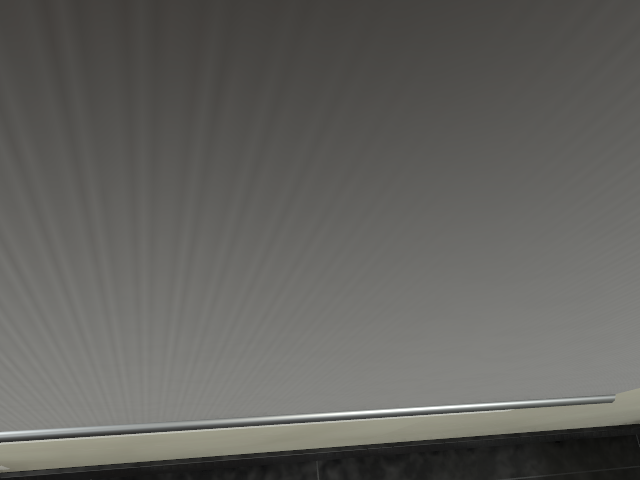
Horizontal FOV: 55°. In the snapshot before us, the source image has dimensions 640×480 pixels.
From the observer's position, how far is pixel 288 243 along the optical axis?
7.85 inches

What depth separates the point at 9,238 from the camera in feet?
0.581

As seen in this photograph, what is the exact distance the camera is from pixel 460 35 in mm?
115

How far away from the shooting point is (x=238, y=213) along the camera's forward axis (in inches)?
6.91

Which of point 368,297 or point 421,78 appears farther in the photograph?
point 368,297

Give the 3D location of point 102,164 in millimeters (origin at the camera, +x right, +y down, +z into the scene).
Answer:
(-51, -18, 145)

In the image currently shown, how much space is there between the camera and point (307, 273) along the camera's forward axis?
22.8 centimetres

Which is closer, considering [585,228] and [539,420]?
[585,228]

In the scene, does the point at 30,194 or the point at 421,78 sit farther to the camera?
the point at 30,194

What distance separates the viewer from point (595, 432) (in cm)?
171.6

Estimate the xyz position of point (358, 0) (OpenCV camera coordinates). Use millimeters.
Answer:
(7, -41, 104)

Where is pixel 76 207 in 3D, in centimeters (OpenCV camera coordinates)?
(-6.5, -0.9, 16.3)

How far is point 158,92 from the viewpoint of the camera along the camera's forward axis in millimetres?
122

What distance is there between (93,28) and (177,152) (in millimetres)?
42

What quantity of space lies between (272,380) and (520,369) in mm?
194

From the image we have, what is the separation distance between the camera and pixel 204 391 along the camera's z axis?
43.5 cm

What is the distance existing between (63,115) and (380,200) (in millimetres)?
87

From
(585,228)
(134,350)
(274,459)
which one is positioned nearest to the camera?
(585,228)

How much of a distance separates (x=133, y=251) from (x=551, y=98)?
12.9 centimetres

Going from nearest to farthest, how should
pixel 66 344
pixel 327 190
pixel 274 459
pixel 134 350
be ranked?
pixel 327 190 < pixel 66 344 < pixel 134 350 < pixel 274 459

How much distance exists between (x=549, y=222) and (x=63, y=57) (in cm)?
15.6

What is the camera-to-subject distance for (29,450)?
0.966 meters

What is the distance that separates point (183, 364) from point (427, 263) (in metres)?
0.179
